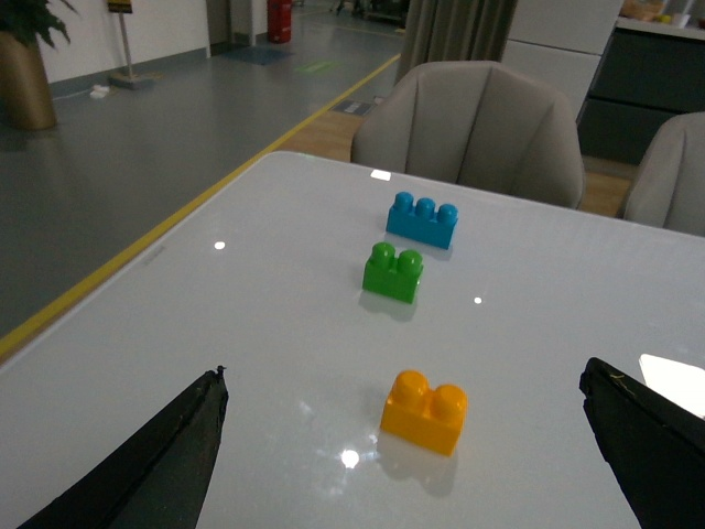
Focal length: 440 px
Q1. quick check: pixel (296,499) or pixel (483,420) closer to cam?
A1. Pixel (296,499)

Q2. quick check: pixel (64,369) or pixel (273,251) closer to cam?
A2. Pixel (64,369)

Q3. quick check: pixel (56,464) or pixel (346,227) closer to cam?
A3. Pixel (56,464)

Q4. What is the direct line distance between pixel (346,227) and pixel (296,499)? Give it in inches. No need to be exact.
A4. 16 in

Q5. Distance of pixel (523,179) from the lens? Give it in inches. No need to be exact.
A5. 37 in

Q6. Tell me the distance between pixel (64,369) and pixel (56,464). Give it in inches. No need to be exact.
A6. 4 in

